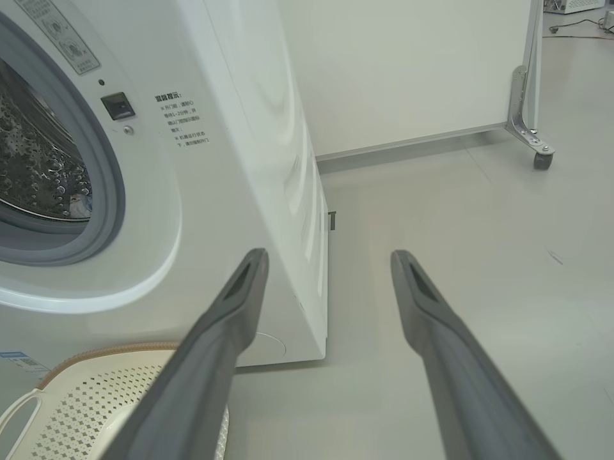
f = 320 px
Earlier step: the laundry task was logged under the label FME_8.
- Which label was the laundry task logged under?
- FME_8
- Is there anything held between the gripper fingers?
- No, nothing.
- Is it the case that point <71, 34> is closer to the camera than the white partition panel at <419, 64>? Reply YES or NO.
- YES.
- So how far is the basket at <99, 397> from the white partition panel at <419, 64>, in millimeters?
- 1053 millimeters.
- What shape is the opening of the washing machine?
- The opening is round.
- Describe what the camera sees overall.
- A white front-loading washing machine stands on the left with its drum open to view, and a pale perforated basket sits on the floor in front of it. A white panel on a wheeled stand is behind, on a smooth grey floor. Two grey gripper fingers reach into the picture from the bottom.
